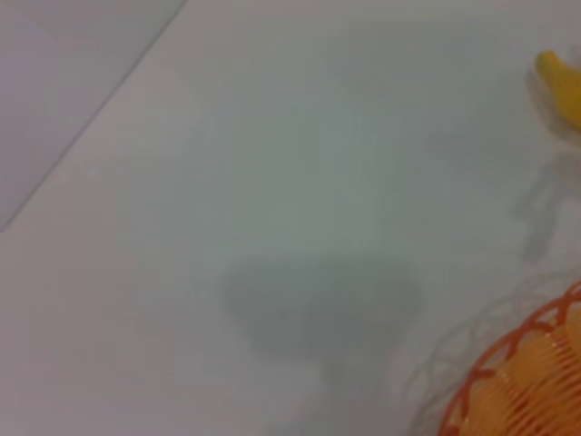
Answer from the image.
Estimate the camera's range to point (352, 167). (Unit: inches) 14.5 inches
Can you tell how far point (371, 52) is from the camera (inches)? 16.9 inches
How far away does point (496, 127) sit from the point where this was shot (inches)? 14.5 inches
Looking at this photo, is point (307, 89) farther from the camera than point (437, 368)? Yes
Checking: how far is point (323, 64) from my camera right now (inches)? 16.9 inches
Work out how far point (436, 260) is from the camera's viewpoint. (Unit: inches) 12.6 inches
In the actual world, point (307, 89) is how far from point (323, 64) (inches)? 1.1 inches
